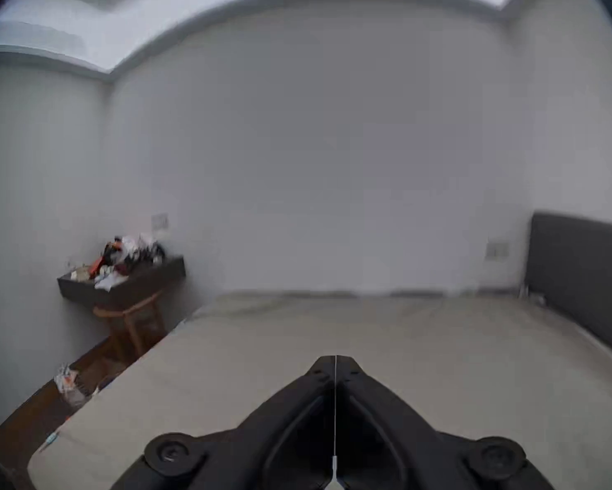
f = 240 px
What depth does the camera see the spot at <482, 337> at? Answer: 28.7 inches
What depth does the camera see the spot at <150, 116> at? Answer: 52.6 inches
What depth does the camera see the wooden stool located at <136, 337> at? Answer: 39.3 inches
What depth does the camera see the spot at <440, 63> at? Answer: 37.2 inches
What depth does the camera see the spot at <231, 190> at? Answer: 52.4 inches
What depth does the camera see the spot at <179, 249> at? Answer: 58.2 inches
